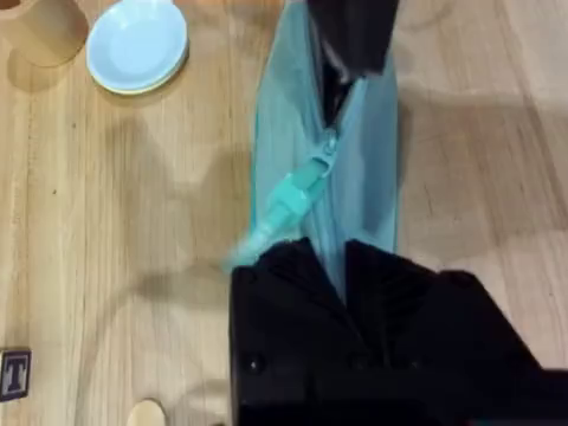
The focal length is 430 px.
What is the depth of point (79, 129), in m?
0.327
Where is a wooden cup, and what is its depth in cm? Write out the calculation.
Position in the image: (42, 25)
Opposite edges: (4, 33), (86, 33)
Size in pixels = 86 - 4 = 82 px
True size ≈ 6.2 cm
Distance = focal length * true size / size in pixels = 430 * 6.2 / 82 = 32.5 cm
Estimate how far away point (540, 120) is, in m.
0.269
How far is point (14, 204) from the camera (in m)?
0.321
